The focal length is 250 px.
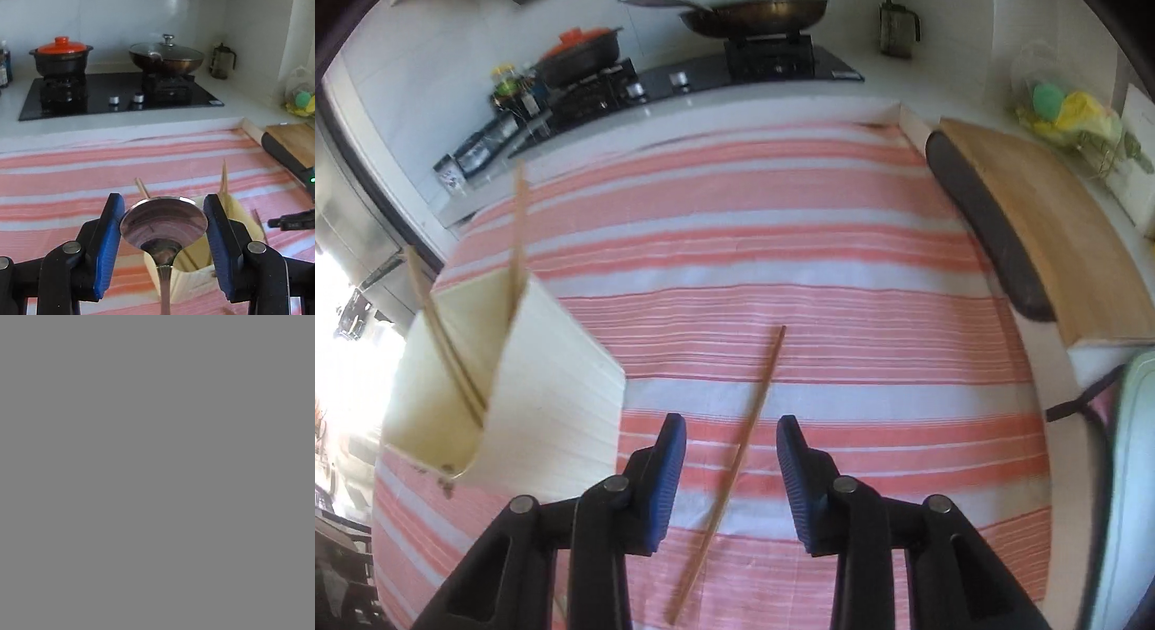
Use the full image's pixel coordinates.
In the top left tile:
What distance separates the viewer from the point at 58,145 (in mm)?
683

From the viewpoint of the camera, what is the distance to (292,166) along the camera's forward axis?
661mm

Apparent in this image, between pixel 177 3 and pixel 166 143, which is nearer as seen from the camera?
pixel 166 143

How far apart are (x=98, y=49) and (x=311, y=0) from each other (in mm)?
1040

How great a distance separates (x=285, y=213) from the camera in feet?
1.817

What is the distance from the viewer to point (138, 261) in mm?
433

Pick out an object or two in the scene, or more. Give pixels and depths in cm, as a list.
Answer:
- cream rectangular holder [197, 277]: 31.1 cm
- shiny steel spoon [163, 225]: 11.8 cm

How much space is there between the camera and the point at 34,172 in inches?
23.36

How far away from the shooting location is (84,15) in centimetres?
98.2

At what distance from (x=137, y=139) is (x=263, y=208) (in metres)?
0.424

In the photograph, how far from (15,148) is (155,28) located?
35.09 inches

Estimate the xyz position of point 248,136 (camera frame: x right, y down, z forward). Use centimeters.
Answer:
(33.2, -7.3, 85.7)

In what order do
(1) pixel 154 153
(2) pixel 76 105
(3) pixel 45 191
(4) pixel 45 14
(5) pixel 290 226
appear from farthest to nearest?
(4) pixel 45 14
(2) pixel 76 105
(1) pixel 154 153
(3) pixel 45 191
(5) pixel 290 226

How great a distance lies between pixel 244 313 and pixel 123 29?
47.40 inches

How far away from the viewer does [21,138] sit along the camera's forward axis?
0.635 meters

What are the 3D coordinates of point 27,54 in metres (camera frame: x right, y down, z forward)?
(-0.626, -0.481, 0.988)

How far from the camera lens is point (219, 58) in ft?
3.968

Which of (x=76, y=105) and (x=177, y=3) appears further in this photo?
(x=177, y=3)
